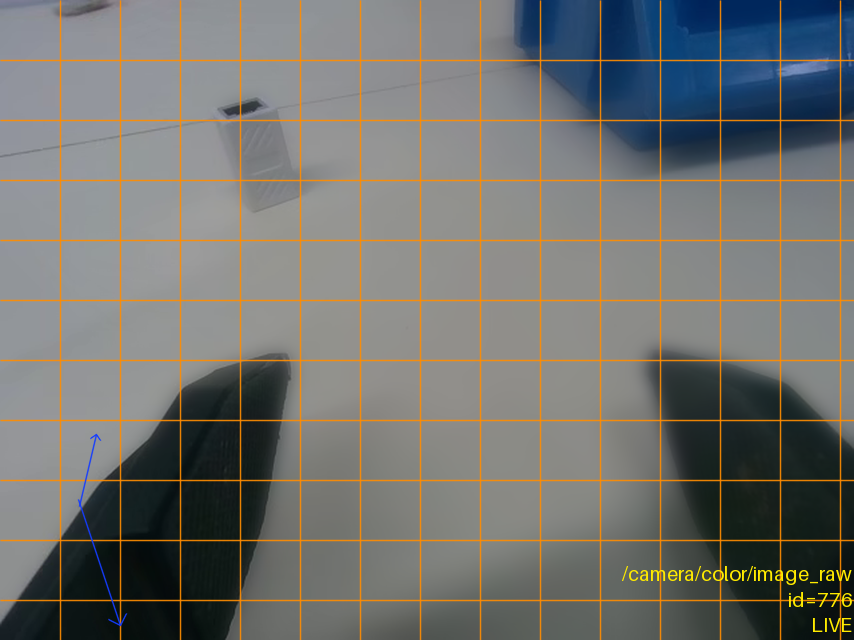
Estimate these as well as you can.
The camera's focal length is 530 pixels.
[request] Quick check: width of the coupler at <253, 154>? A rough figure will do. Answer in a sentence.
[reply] It measures about 2 centimeters.
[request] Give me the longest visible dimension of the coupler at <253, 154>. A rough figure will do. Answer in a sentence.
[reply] I'd say 4 centimeters.
